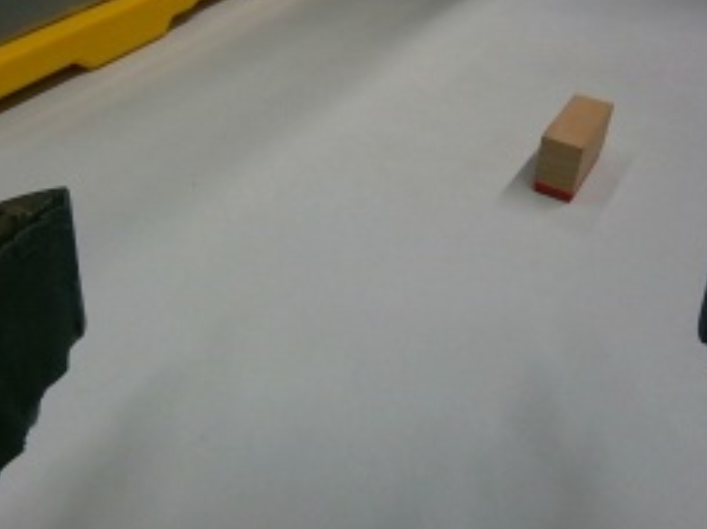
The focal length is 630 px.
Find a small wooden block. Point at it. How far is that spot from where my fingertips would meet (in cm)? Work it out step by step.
Where the fingertips would meet: at (385, 234), depth ~ 11.4 cm
Small wooden block: at (574, 138), depth ~ 21.8 cm
Forward = object depth - fingertip depth = 21.8 - 11.4 = 10.4 cm
Right of the fingertips ~ 7.4 cm
Down from the fingertips ~ -2.6 cm
Distance = sqrt(forward**2 + right**2 + down**2) = sqrt(10.4**2 + 7.4**2 + (-2.6)**2) = 13.0 cm
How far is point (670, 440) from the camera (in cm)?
15.8
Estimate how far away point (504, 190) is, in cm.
23.8
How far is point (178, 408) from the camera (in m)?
0.169
